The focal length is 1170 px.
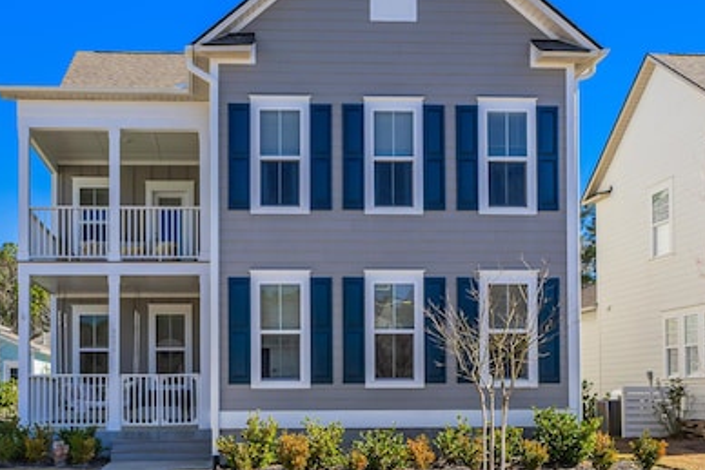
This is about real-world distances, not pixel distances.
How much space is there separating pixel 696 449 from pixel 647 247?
6627mm

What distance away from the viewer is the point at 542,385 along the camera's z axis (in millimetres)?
19291

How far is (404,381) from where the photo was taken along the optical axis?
62.3 ft

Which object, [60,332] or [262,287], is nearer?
[262,287]

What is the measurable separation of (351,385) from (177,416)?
3.26 m

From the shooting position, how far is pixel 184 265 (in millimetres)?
19641

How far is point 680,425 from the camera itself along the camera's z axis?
23763 mm

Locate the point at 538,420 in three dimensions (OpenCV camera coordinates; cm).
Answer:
(281, 279, 1776)

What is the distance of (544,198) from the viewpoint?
63.6 ft

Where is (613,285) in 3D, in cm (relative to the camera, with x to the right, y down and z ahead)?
(649, 126, 2929)

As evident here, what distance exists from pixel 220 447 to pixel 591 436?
5431 millimetres

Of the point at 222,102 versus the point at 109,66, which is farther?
the point at 109,66

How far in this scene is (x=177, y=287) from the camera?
21973 millimetres

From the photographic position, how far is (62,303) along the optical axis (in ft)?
76.3

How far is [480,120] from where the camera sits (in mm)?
19361

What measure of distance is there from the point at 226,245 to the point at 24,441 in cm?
445

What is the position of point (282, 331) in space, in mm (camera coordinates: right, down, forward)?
(-1138, 1562, 18955)

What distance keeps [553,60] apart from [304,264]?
532cm

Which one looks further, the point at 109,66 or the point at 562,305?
the point at 109,66

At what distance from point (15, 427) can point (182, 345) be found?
4.63 m

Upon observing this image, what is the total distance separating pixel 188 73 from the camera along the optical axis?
2125 centimetres
